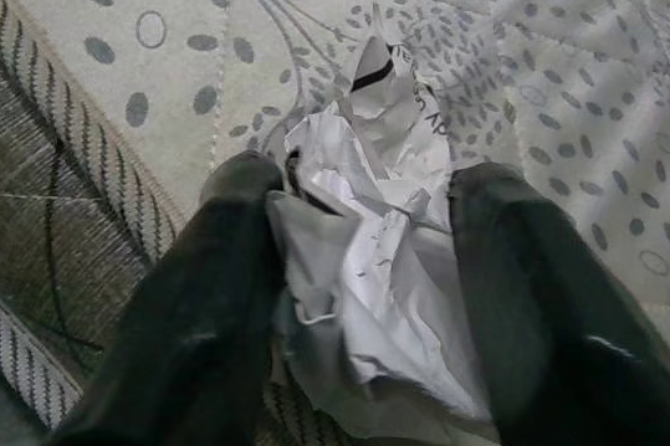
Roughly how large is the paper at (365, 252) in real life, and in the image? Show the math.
True size: about 7.1 cm
Endpoints: (343, 98), (393, 435)
Size in pixels = sqrt((393 - 343)^2 + (435 - 98)^2) = 341 px
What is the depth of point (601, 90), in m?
0.194
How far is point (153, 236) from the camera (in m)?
0.109
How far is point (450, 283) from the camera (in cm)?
8.8
